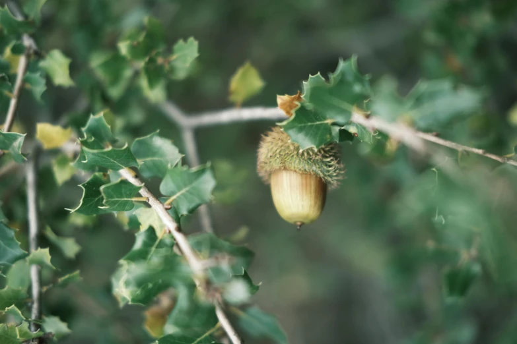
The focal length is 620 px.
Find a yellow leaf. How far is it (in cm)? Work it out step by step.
Pixel: (245, 84)
Edges: (234, 103), (254, 67)
Apparent size = √((254 - 234)² + (103 - 67)²) = 41 px
Actual size ≈ 1.5 cm
Distance = focal length × actual size / apparent size = 620 × 1.5 / 41 = 22.7 cm
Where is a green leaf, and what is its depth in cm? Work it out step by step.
Pixel: (426, 103)
Edges: (372, 103), (480, 103)
Apparent size = 480 - 372 = 108 px
Actual size ≈ 3.5 cm
Distance = focal length × actual size / apparent size = 620 × 3.5 / 108 = 20.1 cm
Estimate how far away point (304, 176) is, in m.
0.195
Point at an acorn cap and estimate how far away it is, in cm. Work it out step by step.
Pixel: (298, 159)
Edges: (258, 149), (344, 169)
Apparent size = √((344 - 258)² + (169 - 149)²) = 88 px
Actual size ≈ 2.8 cm
Distance = focal length × actual size / apparent size = 620 × 2.8 / 88 = 19.7 cm
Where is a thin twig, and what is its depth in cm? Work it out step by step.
Pixel: (34, 236)
Edges: (34, 151), (36, 331)
Apparent size = √((36 - 34)² + (331 - 151)²) = 180 px
Actual size ≈ 6.2 cm
Distance = focal length × actual size / apparent size = 620 × 6.2 / 180 = 21.4 cm
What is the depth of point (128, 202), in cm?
18.4
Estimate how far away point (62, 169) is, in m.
0.222
